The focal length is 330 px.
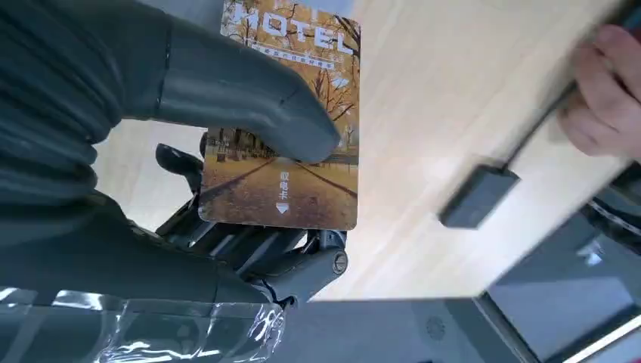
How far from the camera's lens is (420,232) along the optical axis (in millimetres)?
336

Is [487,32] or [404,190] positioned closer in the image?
[487,32]

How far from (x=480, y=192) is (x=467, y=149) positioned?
0.170 ft

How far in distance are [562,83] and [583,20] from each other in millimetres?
48

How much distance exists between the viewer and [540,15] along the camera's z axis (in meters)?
0.211

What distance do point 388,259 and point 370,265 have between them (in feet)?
0.066

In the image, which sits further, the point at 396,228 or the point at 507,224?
the point at 507,224

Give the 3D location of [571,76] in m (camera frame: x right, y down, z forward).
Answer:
(0.199, -0.085, 0.257)

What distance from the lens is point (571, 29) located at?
22.7 cm

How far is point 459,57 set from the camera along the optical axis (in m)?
0.212

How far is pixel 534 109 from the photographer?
268mm

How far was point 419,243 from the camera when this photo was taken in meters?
0.348

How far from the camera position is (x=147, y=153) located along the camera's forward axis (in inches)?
7.08

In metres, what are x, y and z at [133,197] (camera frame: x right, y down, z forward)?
(-0.113, 0.008, 0.196)

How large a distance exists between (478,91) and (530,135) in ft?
0.289

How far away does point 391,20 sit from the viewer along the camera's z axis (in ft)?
0.596

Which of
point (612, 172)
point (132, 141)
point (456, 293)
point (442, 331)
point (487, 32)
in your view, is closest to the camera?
point (132, 141)
